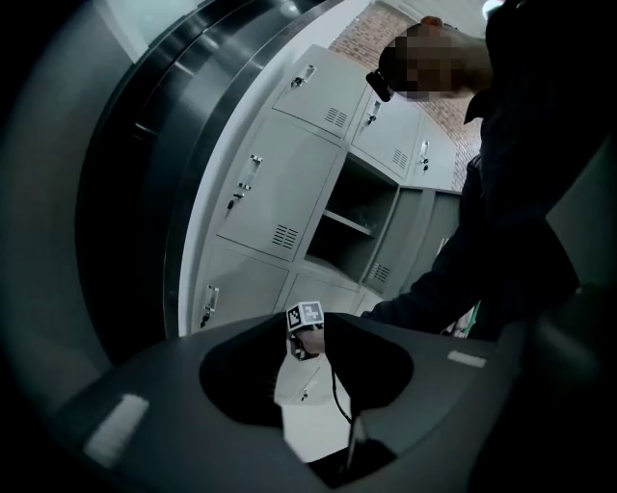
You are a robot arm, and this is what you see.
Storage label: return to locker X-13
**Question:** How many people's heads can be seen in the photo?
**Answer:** There is one head in view.

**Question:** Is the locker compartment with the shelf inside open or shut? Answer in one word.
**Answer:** Open

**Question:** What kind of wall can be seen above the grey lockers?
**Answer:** A brick wall is above the lockers.

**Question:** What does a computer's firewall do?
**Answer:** It filters network traffic.

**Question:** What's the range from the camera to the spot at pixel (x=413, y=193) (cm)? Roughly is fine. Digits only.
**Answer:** 45

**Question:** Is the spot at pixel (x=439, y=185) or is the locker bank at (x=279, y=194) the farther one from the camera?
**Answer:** spot at pixel (x=439, y=185)

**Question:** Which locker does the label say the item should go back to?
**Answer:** Locker X-13

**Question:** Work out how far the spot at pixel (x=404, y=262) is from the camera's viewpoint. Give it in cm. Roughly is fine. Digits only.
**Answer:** 43

